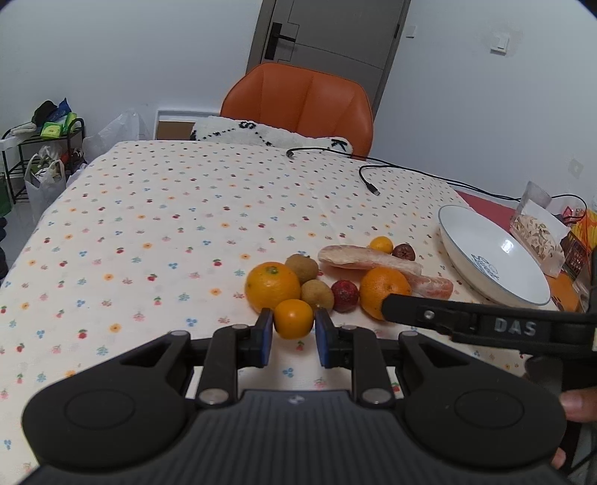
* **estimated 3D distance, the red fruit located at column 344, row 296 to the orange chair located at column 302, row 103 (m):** 0.804
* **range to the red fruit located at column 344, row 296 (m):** 0.210
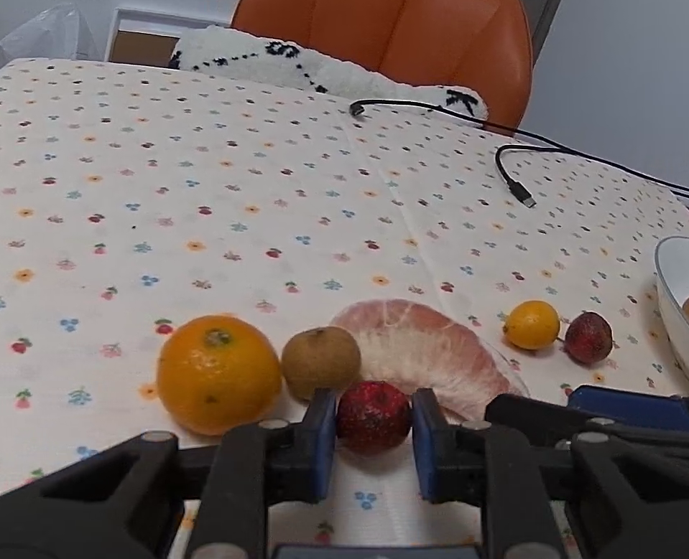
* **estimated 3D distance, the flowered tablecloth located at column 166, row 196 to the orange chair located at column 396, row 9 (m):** 0.695
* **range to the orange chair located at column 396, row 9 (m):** 0.806
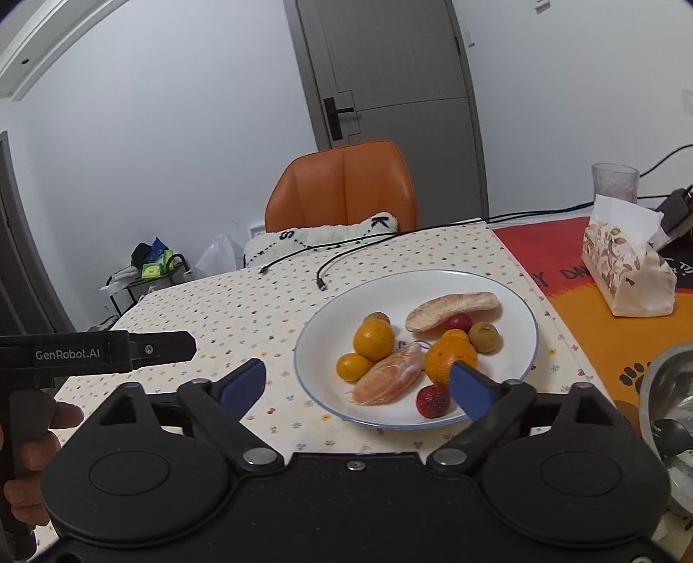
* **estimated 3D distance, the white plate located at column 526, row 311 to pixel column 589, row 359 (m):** 0.079
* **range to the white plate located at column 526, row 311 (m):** 0.252
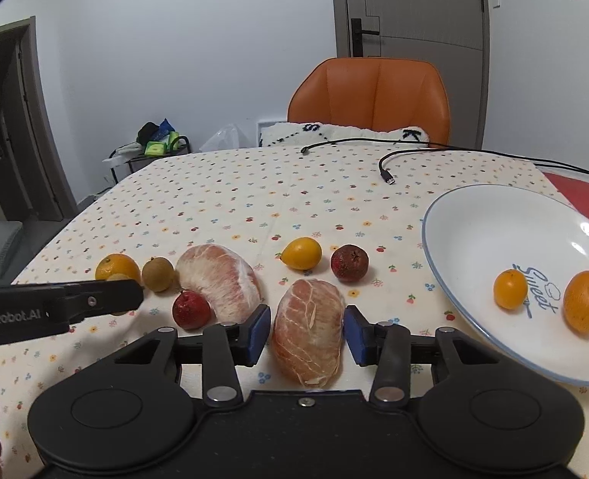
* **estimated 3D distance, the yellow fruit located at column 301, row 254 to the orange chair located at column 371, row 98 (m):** 0.732
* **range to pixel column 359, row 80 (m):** 0.743
